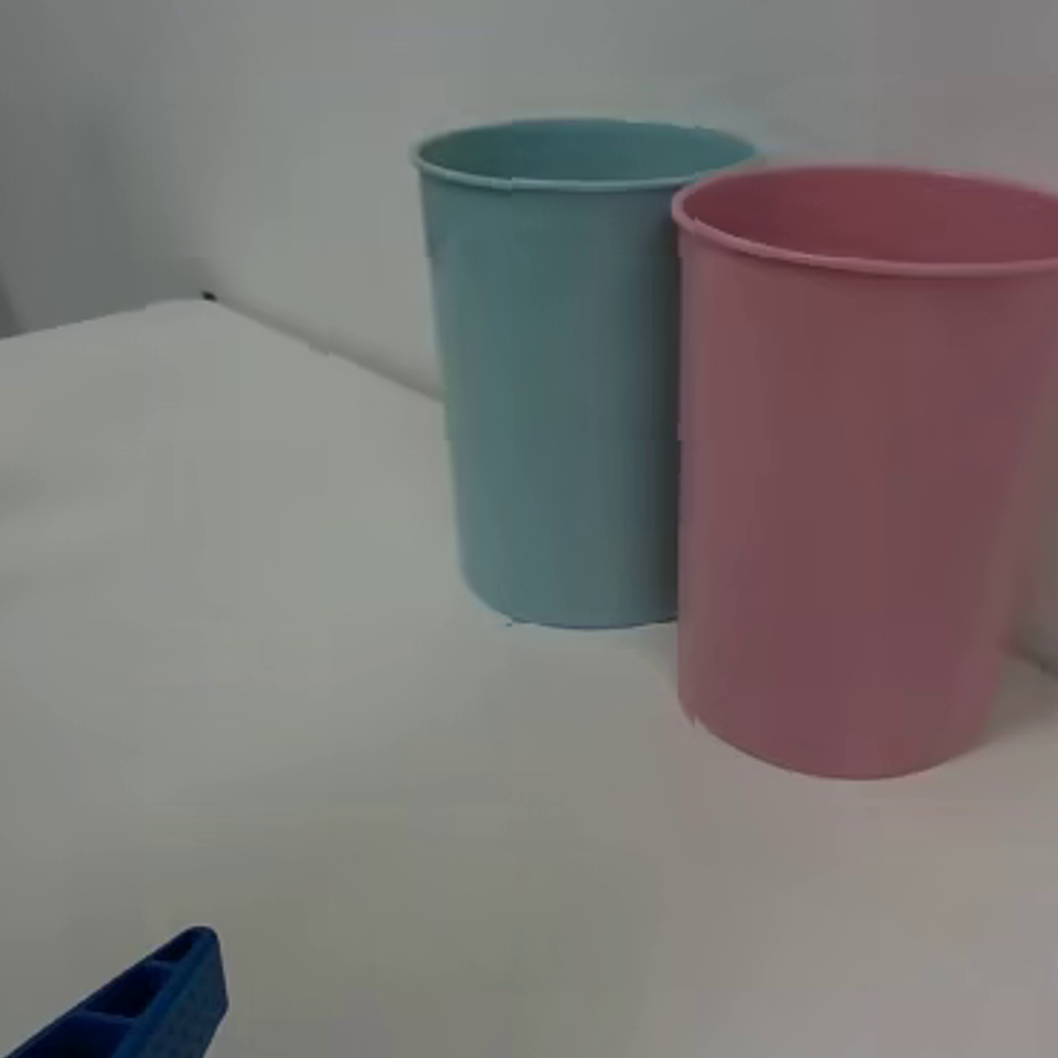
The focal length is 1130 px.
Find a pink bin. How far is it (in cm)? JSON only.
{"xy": [873, 464], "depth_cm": 40.3}
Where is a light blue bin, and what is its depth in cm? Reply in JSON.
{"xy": [564, 370], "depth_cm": 50.3}
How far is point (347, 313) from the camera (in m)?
0.89
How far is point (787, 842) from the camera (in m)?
0.45
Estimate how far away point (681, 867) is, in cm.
44.0
